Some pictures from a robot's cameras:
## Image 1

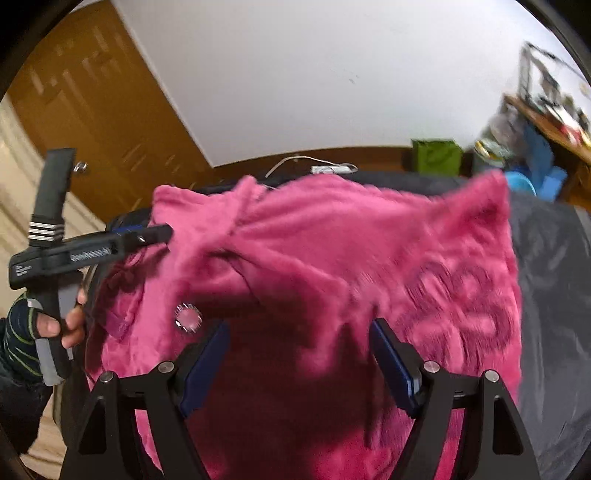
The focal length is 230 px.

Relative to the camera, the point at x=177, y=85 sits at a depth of 36.7 inches.
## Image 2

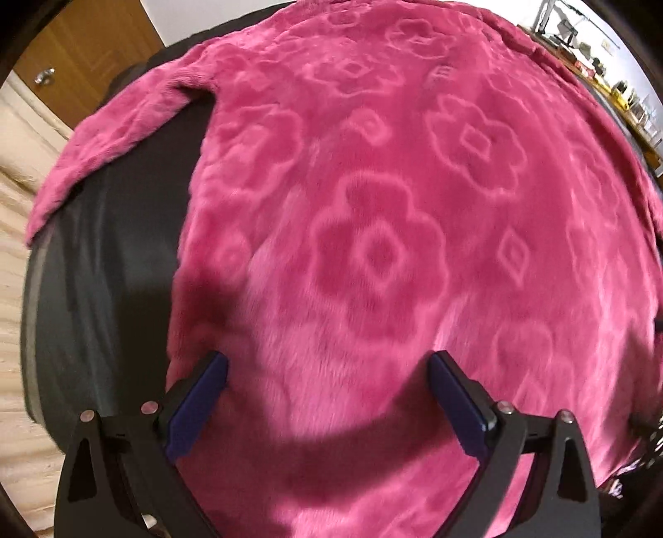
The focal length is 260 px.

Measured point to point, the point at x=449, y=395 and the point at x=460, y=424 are 0.5 inches apart.
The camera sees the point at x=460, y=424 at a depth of 2.8 inches.
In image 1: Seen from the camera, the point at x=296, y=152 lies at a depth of 52.3 inches.
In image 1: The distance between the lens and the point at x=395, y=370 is 3.0 inches.
